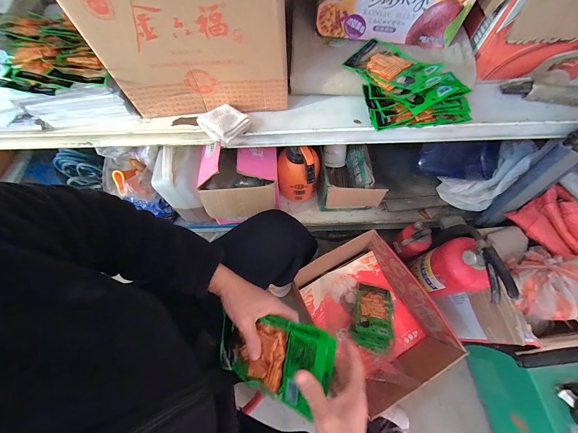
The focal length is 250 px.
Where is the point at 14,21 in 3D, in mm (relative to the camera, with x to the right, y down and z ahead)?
(-522, -372, 478)

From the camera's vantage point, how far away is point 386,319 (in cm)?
75.0

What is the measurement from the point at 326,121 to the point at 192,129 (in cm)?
29.9

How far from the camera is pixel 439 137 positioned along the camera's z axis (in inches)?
21.63

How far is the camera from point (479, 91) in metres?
0.608

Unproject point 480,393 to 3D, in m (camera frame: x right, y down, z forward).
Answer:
(0.563, 0.522, 0.736)

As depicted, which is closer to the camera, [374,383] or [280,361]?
[280,361]

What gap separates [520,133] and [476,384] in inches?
28.13

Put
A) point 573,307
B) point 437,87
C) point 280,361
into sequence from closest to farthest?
point 280,361
point 437,87
point 573,307

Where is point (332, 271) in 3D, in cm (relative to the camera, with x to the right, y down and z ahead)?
(15.0, 18.7, 85.6)

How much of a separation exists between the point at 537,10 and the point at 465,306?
70.5cm

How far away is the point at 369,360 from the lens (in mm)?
725

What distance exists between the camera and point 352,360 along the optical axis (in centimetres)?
32.1

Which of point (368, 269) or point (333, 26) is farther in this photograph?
point (368, 269)

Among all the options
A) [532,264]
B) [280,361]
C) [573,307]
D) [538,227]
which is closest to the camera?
[280,361]

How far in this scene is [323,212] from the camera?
33.82 inches

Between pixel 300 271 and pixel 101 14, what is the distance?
0.672 metres

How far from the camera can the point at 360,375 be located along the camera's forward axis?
306 mm

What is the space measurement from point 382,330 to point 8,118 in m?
1.039

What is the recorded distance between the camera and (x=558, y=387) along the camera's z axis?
0.567 metres

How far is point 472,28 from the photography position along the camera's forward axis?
0.541 m

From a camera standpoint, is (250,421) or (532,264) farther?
(532,264)

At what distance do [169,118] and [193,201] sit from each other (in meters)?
0.242
